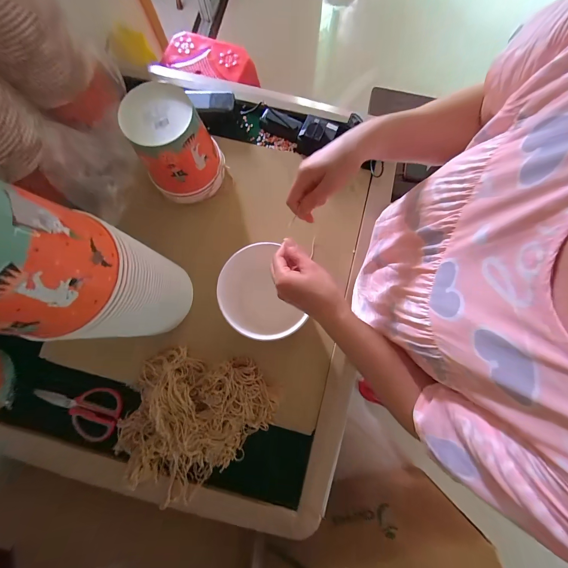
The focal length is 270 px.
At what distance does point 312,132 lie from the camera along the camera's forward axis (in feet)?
1.961

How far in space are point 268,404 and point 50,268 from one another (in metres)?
0.418

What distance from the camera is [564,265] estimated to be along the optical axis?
0.177m

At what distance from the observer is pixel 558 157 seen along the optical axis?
19.0cm

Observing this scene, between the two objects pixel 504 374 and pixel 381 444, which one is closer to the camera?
pixel 504 374

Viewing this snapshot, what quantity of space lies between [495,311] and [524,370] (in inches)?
1.86

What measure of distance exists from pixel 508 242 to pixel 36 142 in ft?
2.432

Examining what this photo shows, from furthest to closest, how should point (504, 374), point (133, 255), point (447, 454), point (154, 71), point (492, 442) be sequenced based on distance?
point (154, 71) > point (133, 255) > point (447, 454) > point (492, 442) > point (504, 374)

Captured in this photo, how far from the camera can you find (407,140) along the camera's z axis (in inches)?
13.06

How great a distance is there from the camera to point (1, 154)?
18.88 inches

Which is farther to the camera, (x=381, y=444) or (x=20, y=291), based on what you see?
(x=381, y=444)

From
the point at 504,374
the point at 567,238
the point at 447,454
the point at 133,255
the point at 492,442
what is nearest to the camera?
the point at 567,238

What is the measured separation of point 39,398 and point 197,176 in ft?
1.814

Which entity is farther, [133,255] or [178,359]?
[178,359]

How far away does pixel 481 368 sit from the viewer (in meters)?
0.217

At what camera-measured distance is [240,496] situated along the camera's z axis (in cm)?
50.9

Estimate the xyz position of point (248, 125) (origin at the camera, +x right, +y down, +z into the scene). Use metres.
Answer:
(-0.087, -0.391, 0.657)

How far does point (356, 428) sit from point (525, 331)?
130.0cm

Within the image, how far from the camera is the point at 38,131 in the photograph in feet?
1.641

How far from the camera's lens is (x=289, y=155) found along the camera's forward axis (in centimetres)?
64.8

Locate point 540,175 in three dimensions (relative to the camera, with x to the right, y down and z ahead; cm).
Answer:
(19.2, -8.1, 20.0)

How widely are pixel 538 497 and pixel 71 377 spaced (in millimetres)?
729

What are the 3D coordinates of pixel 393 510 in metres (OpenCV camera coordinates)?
(0.388, 0.804, 0.944)
